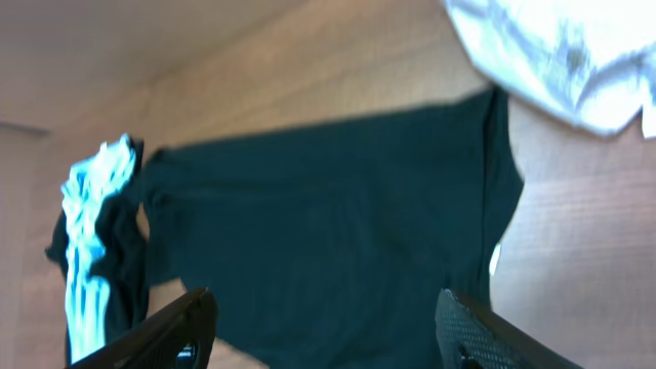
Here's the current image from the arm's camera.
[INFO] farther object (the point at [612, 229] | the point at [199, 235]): point at [199, 235]
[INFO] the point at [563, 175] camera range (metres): 0.343
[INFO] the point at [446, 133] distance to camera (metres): 0.403
